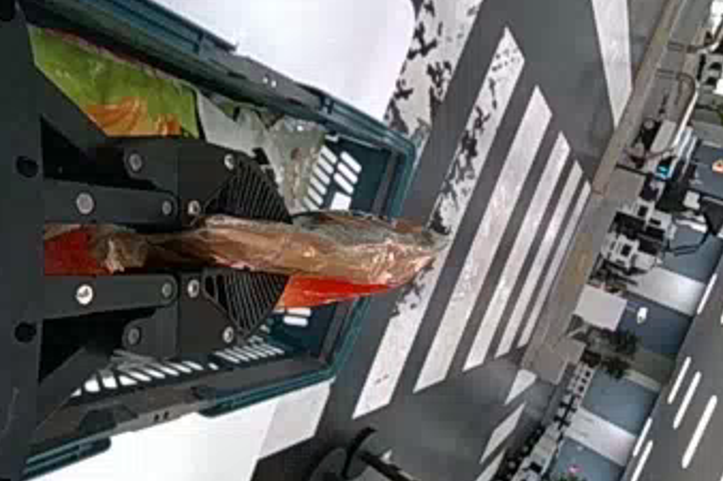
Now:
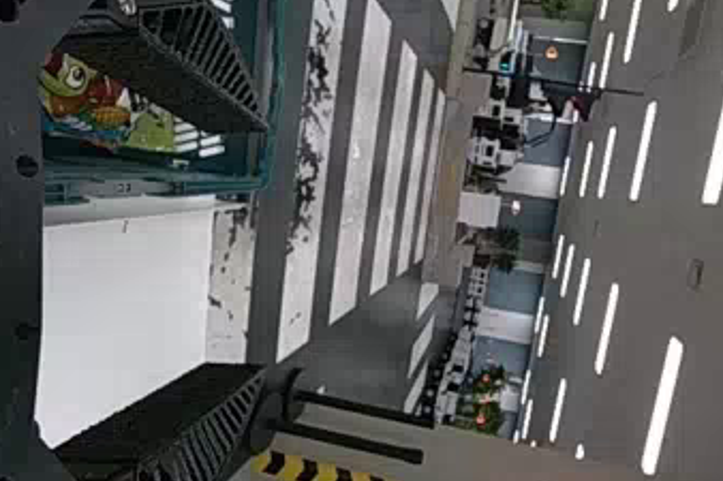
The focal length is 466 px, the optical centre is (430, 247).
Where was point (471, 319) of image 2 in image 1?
[564, 417]
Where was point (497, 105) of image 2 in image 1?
[645, 206]
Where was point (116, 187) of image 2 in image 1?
[150, 419]
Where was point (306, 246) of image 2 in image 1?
[412, 313]
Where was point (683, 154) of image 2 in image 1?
out of view
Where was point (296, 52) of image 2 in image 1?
[452, 130]
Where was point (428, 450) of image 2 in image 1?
out of view
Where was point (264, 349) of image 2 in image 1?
[344, 402]
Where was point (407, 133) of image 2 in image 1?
[542, 219]
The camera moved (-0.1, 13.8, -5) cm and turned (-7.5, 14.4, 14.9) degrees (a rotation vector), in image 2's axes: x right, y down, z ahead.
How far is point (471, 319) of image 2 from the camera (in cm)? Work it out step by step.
Match in image 1: (564, 417)
Lens distortion: small
Without the rotation = (564, 417) rotated by (7.5, -14.4, -14.9) degrees = (470, 323)
Shift in y = 323 - 319 = 4 px, too small to triangulate
Depth by eye ~ 1460.1 cm
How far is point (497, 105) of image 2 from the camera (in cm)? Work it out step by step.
Match in image 1: (645, 206)
Lens distortion: small
Without the rotation = (645, 206) rotated by (7.5, -14.4, -14.9) degrees = (496, 112)
Shift in y = 112 - 105 = 7 px, too small to triangulate
Depth by eye ~ 885.3 cm
